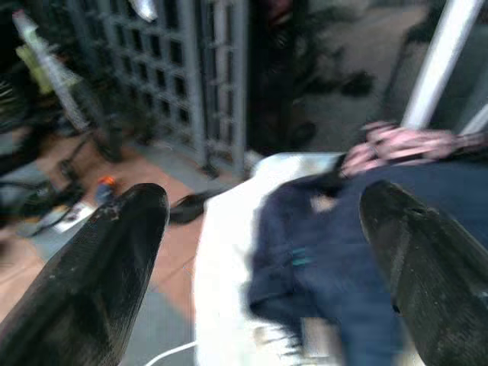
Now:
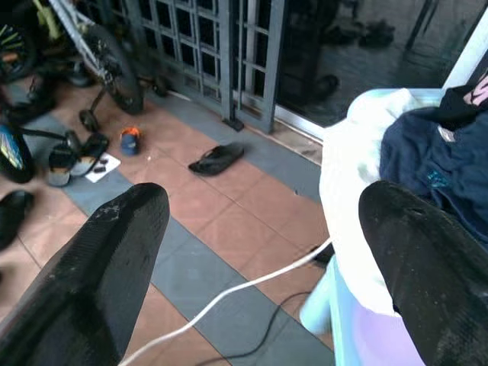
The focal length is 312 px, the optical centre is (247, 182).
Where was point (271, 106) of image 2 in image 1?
[241, 155]
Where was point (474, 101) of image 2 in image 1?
[343, 170]
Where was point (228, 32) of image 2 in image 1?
[198, 88]
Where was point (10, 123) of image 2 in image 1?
out of view
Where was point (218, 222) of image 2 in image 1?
[182, 273]
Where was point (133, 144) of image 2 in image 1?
[107, 193]
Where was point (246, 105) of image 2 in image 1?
[221, 153]
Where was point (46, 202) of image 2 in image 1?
[12, 253]
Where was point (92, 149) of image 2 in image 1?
[66, 198]
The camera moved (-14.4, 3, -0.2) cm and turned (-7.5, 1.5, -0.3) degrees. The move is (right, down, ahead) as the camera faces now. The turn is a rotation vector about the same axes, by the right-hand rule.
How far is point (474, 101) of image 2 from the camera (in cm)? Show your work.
Same point in image 1: (343, 170)
Lens distortion: small
With the camera's turn undone = (343, 170) rotated by (7.5, -1.5, 0.3) degrees = (336, 129)
Shift in x = 336 - 474 = -138 px
Pixels from centre = 336 - 247 = 89 px
Depth = (focal length * move right - pixels from centre * move ahead) / shift = (312 * (-14.4) - 89 * (-0.2)) / (-138) = (-4492.8 - (-17.8)) / (-138) = -4475 / (-138) = 32.4 cm
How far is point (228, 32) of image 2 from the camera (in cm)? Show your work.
Same point in image 1: (198, 88)
Lens distortion: small
With the camera's turn undone = (198, 88) rotated by (7.5, -1.5, 0.3) degrees = (188, 40)
Shift in x = 188 - 228 = -40 px
Pixels from centre = 188 - 247 = -59 px
Depth = (focal length * move right - pixels from centre * move ahead) / shift = (312 * (-14.4) - (-59) * (-0.2)) / (-40) = (-4492.8 - 11.8) / (-40) = -4504.6 / (-40) = 112.6 cm
